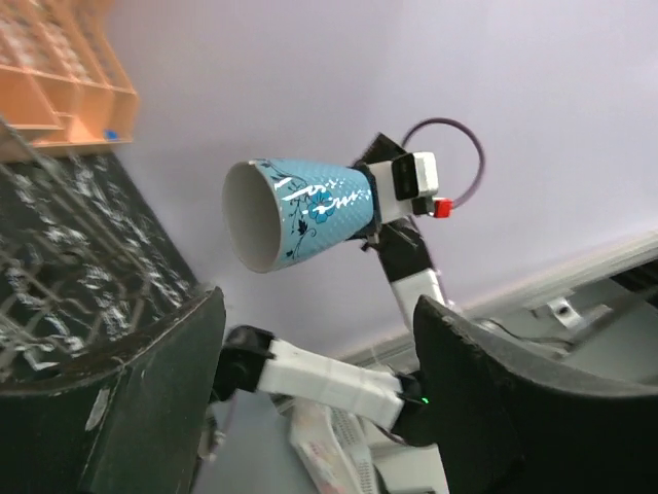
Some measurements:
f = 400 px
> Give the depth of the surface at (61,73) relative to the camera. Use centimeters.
About 54.4cm
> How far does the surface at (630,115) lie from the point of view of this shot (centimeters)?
About 69.3cm
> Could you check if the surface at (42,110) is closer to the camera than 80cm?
Yes
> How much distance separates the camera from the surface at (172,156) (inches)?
About 28.9in
